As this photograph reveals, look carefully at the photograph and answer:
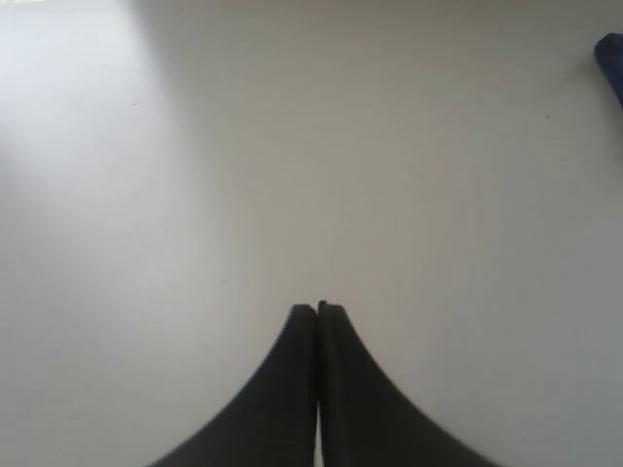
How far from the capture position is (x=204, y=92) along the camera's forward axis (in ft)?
1.478

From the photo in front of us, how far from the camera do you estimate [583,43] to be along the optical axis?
1.486 ft

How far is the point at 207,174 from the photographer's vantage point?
13.98 inches

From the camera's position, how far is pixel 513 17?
506 millimetres

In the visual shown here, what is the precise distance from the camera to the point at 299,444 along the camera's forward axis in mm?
63

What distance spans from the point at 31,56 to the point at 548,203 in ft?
1.803

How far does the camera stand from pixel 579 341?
0.232 m

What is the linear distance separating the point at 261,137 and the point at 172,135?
7.6 centimetres

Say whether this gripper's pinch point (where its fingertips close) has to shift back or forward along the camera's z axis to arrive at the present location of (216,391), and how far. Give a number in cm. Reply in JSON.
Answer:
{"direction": "forward", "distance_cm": 10.8}

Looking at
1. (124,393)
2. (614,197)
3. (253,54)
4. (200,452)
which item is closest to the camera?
(200,452)

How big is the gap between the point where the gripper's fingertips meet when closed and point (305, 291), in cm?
14.9

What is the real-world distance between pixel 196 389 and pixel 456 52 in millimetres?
390

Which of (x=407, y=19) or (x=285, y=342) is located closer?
(x=285, y=342)

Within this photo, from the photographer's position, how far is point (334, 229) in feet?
0.991

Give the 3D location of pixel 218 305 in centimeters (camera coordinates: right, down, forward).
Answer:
(-5.1, 5.1, 26.6)

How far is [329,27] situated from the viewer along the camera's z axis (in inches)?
21.34

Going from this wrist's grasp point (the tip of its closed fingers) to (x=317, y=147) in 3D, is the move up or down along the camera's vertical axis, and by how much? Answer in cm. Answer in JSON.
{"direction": "up", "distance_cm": 8.2}

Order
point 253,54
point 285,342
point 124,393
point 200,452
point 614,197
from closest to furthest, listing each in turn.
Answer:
point 200,452 < point 285,342 < point 124,393 < point 614,197 < point 253,54

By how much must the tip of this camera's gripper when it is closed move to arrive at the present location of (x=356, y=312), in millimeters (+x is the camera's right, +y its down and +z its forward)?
(23, 22, 135)

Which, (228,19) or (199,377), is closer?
(199,377)

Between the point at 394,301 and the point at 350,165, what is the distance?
12.3 cm

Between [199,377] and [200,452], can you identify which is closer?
[200,452]

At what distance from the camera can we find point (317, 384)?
0.094 metres

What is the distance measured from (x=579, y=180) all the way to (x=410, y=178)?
0.108 m

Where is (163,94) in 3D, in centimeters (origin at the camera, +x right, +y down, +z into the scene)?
(-13.8, -11.1, 45.4)

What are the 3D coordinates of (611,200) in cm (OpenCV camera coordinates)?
(18.7, -0.7, 30.0)

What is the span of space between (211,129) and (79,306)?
0.184 metres
